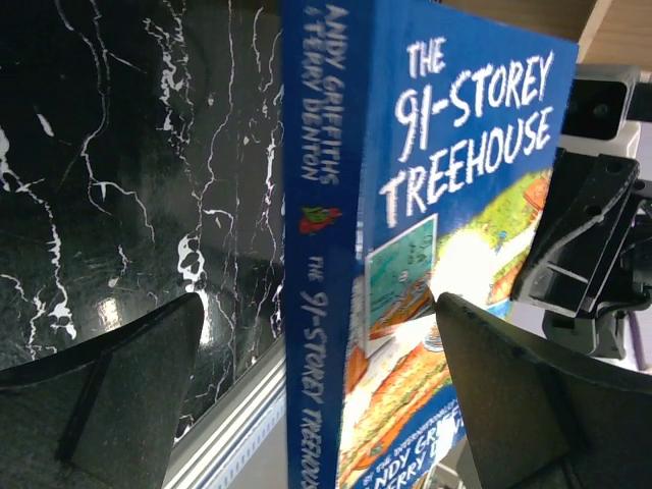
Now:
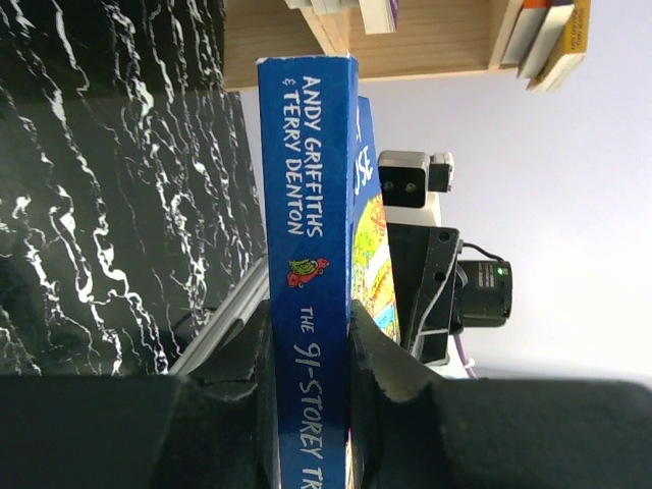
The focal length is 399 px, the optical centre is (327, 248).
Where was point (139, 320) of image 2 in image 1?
hidden
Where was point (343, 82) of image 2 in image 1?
moved
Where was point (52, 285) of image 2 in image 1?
[271, 187]
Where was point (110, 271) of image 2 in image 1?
hidden
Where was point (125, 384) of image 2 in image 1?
on the gripper
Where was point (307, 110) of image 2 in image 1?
moved
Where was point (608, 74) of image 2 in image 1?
out of view
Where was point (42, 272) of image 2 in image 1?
[270, 170]
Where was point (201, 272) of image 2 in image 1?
hidden
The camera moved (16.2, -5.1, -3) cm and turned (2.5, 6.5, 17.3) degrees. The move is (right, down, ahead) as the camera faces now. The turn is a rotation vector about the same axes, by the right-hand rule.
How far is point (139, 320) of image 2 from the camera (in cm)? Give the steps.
Same point in image 1: hidden, so can't triangulate
Estimated depth: about 49.0 cm
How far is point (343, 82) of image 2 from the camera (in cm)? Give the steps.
Same point in image 1: it moved, so can't triangulate
Estimated depth: about 10.1 cm
